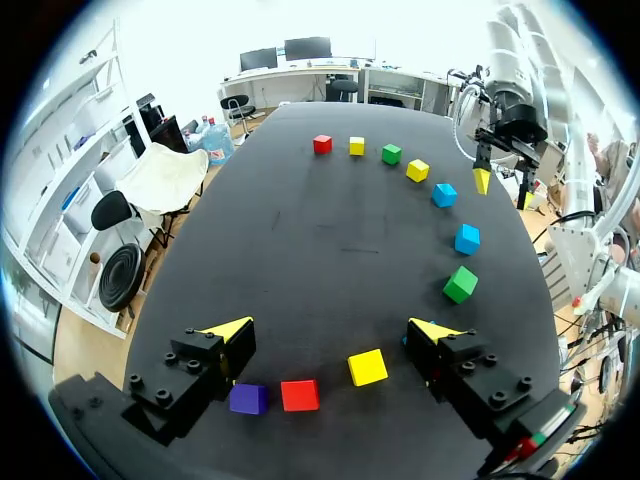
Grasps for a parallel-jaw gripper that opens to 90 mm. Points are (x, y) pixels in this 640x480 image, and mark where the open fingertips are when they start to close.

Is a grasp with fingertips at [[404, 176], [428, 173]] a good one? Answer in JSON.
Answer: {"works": true}

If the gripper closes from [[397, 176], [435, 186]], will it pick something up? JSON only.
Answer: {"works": false, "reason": "slips"}

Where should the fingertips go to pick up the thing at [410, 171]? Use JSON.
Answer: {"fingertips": [[398, 169], [434, 178]]}

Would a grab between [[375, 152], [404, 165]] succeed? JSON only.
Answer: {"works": true}

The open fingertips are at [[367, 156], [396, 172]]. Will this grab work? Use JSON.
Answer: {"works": false, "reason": "misses"}

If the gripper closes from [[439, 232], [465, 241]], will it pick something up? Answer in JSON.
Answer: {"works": false, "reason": "finger_hits_object"}

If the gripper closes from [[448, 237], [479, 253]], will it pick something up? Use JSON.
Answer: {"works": true}

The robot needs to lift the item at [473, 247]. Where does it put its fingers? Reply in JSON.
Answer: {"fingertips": [[446, 224], [482, 262]]}

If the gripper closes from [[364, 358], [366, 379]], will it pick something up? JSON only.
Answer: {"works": false, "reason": "too_narrow"}

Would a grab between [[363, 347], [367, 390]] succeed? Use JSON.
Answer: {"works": true}

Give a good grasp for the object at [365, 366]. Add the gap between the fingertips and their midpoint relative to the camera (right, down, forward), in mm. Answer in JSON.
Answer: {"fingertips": [[339, 375], [389, 361]], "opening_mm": 53, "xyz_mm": [36, 126, 185]}

